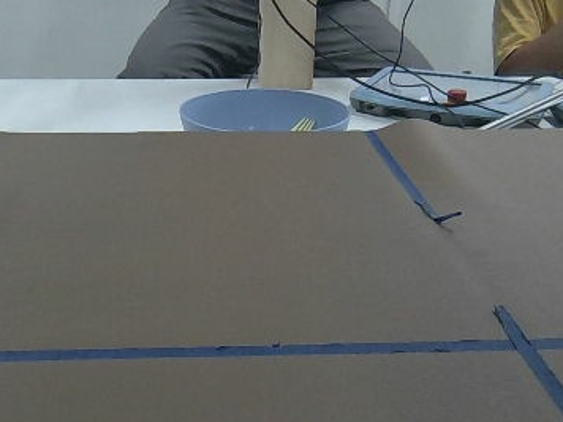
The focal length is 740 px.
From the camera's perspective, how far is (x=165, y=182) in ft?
2.029

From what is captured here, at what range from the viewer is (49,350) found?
383 millimetres

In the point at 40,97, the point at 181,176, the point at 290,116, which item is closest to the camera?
the point at 181,176

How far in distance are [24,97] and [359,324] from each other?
1.007m

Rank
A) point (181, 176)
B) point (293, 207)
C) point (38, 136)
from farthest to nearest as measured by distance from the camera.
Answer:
point (38, 136) → point (181, 176) → point (293, 207)

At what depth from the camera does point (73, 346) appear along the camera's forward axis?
38.7cm

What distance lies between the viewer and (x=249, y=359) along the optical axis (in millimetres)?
383

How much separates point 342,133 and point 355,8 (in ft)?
3.200

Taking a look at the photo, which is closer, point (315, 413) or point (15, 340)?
point (315, 413)

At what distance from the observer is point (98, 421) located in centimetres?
33.2

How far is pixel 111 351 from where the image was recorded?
38.4 centimetres

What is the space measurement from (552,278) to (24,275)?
13.30 inches

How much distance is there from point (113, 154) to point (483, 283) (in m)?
0.368

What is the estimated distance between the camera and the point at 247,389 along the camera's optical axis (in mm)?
359

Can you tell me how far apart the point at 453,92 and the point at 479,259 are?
68.9cm

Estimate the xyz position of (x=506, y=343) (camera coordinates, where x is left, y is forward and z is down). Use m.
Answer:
(-0.124, 0.407, 0.073)

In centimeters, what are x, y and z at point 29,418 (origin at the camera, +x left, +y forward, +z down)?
(11.8, 33.2, 9.7)

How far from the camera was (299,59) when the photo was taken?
1.323 meters

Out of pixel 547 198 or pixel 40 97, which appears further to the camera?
pixel 40 97

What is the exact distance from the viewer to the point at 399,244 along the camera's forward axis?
0.522 meters

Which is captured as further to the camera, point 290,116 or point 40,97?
point 40,97

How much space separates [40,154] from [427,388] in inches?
17.65

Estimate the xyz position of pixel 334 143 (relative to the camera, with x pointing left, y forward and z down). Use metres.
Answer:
(-0.051, 0.732, -0.066)
